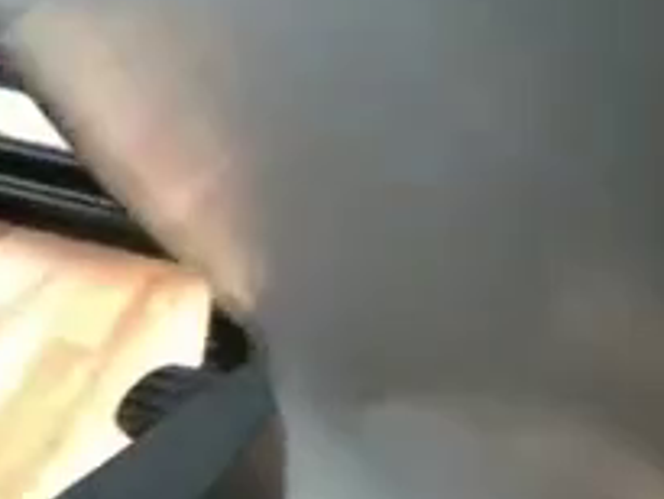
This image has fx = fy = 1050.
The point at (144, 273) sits 0.59 m from the camera.
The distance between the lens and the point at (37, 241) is 0.61 m.
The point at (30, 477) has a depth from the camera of 0.44 m.
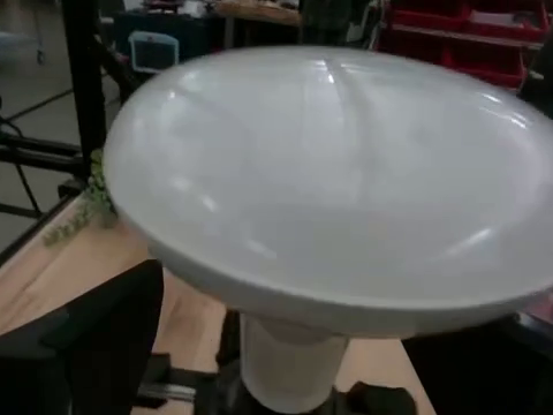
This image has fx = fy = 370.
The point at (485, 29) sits 2.81 m from the camera.
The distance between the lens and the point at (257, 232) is 0.06 m.
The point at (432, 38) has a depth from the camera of 2.89 m.
